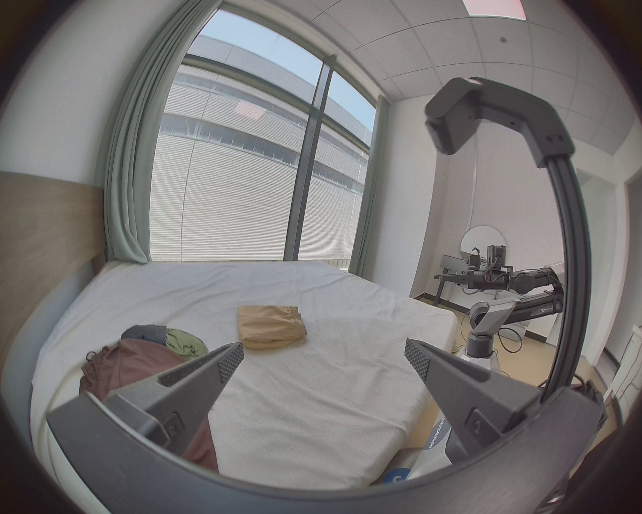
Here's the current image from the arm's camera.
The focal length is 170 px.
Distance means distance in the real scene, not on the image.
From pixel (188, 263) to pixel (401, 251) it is 90in.
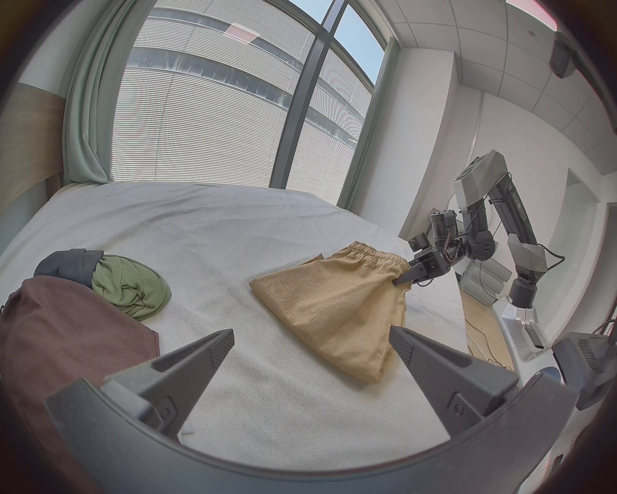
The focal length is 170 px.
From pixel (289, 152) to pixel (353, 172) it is 37in.
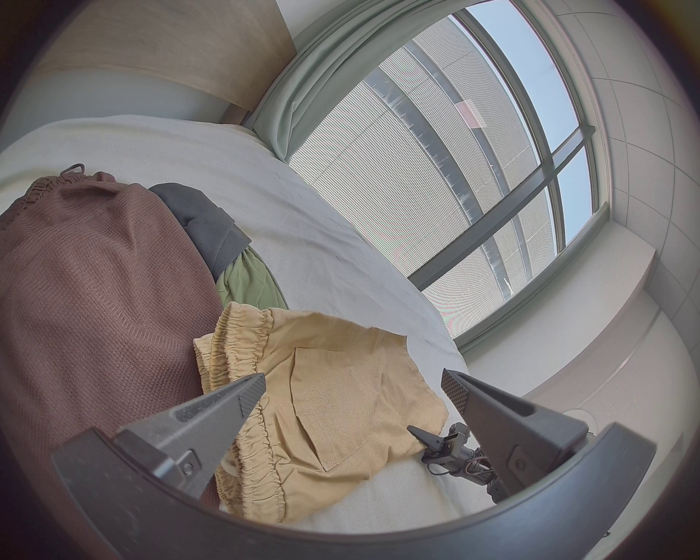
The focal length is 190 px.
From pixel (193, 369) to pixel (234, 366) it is 2in.
